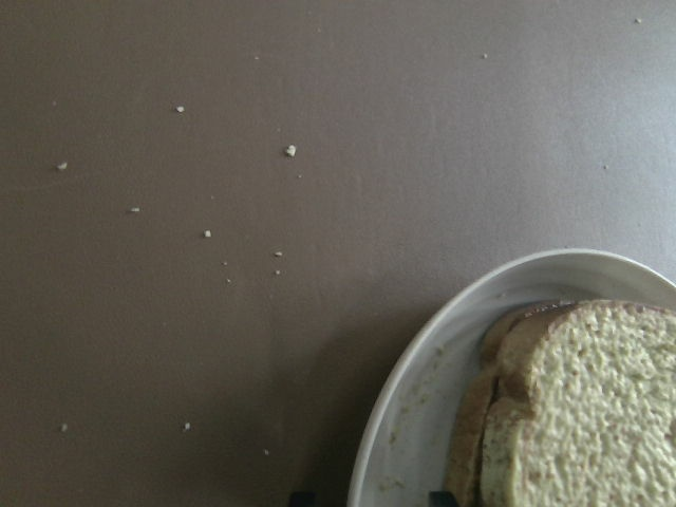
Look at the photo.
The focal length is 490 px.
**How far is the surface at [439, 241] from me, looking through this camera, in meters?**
~0.197 meters

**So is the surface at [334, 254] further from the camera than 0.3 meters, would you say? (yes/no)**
no

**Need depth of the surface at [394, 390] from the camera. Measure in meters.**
~0.172 meters

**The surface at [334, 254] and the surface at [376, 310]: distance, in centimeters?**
~2.6 centimeters

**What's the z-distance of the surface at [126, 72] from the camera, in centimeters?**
~16.4 centimeters

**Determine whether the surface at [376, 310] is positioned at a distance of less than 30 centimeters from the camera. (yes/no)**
yes

